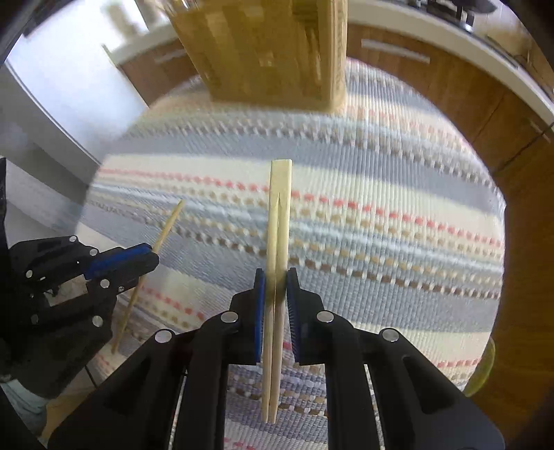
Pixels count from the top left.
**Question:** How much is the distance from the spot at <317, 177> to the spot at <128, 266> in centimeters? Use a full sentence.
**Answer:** The Euclidean distance from the spot at <317, 177> to the spot at <128, 266> measures 18.6 centimeters.

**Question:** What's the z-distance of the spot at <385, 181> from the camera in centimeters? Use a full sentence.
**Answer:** In this image, the depth of the spot at <385, 181> is roughly 18.7 centimeters.

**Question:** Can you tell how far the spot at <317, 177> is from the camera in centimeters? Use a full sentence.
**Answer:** In this image, the depth of the spot at <317, 177> is roughly 20.0 centimeters.

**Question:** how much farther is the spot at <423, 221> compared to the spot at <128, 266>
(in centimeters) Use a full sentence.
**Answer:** Along the optical axis, the spot at <423, 221> is offset behind the spot at <128, 266> by 3.1 centimeters.

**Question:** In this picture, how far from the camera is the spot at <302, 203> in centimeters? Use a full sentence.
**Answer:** In camera coordinates, the spot at <302, 203> has a depth of 19.3 centimeters.

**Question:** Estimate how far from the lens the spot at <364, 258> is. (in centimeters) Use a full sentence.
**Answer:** The spot at <364, 258> appears at a camera distance of 16.9 centimeters.

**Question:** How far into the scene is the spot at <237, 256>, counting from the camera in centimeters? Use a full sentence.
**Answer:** Along the camera's viewing axis, the spot at <237, 256> is 18.8 centimeters out.

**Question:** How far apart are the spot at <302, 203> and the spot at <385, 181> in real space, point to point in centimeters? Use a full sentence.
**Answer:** Measured in 3D, the distance from the spot at <302, 203> to the spot at <385, 181> is 8.7 centimeters.

